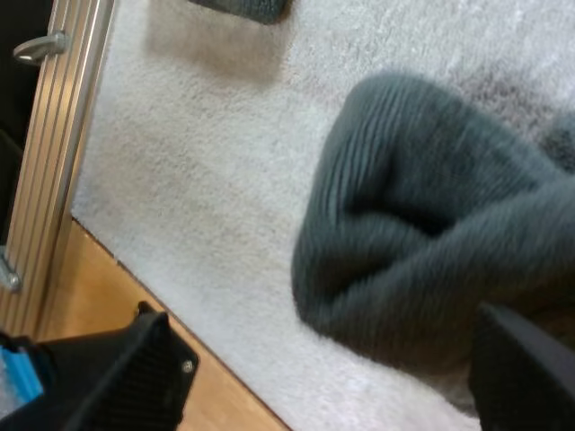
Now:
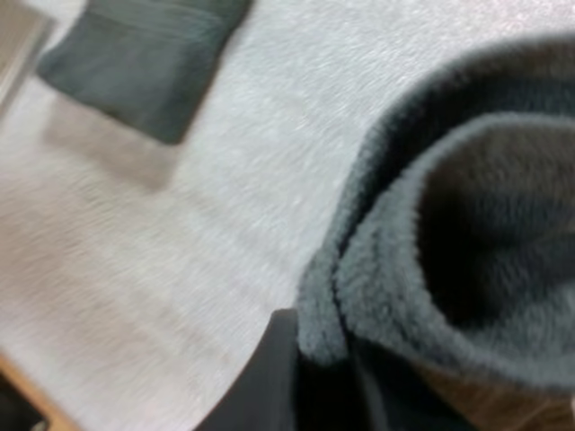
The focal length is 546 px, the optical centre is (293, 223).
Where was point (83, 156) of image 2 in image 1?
[188, 60]
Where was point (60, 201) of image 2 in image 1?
[174, 118]
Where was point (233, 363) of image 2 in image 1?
hidden
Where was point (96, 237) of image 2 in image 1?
[212, 153]
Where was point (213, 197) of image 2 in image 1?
[333, 78]
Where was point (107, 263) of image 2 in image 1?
[226, 182]
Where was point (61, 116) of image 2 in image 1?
[163, 18]
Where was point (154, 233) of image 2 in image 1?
[270, 139]
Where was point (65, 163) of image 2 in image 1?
[173, 73]
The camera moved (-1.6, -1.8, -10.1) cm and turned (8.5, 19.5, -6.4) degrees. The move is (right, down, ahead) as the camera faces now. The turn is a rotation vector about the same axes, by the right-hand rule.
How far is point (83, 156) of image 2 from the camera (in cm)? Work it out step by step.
In image 1: (188, 60)
Lens distortion: small
Corrected for the turn = (188, 60) rotated by (-8.5, -19.5, 6.4) degrees = (-1, 108)
Shift in x = -1 − 83 = -84 px
Pixels from centre = -1 − 293 = -294 px
Depth = (focal length × move right − pixels from centre × move ahead) / shift = (546 × (-1.6) − (-294) × (-10.1)) / (-84) = (-873.6 − 2969.4) / (-84) = -3843 / (-84) = 45.8 cm
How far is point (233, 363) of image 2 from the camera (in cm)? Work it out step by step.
In image 1: hidden, so can't triangulate
Depth ≈ 36.3 cm
